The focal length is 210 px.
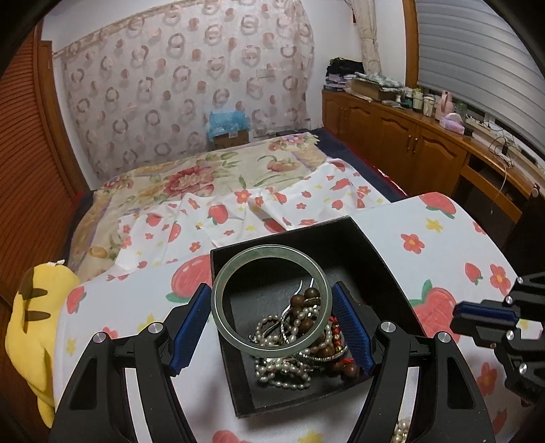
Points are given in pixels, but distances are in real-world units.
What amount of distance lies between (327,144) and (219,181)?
26.04 inches

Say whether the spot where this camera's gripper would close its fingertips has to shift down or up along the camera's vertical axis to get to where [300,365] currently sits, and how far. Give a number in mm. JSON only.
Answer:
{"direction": "down", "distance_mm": 63}

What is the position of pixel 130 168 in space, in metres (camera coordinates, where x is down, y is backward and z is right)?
(-0.602, -1.600, -1.351)

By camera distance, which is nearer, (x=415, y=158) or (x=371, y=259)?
(x=371, y=259)

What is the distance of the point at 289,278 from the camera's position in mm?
203

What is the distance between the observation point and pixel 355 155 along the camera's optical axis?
1.001 m

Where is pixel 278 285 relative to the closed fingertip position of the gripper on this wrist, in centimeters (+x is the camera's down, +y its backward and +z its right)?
(1.8, -7.0, 0.6)

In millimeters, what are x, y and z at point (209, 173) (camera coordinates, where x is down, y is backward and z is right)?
(-285, -970, -310)

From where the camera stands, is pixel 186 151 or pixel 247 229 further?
pixel 186 151

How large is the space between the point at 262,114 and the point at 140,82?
1178 millimetres

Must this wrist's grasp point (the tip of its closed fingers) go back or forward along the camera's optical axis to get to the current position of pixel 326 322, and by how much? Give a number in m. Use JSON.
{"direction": "back", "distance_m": 0.022}

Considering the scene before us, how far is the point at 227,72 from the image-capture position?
1391mm

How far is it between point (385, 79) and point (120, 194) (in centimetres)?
195.5

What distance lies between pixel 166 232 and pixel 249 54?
168.5cm

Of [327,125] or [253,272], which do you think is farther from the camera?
[327,125]

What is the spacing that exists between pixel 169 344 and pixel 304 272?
6.04 inches

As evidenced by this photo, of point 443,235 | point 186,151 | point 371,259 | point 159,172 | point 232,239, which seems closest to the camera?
point 371,259

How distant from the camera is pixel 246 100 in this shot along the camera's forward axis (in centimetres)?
161.8

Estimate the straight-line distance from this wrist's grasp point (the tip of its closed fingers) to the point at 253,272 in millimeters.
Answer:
60

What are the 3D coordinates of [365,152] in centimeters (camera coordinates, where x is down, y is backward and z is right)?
(-66.6, -155.3, 78.5)

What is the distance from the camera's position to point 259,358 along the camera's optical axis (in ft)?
0.464

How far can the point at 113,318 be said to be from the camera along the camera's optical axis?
0.176 m

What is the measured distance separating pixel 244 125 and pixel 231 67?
1.867 feet

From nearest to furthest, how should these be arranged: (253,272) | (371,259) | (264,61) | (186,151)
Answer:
(371,259), (253,272), (264,61), (186,151)

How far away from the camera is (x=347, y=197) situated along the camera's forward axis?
2.034 feet

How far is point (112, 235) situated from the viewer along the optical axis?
25.51 inches

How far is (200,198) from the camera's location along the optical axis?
0.786 m
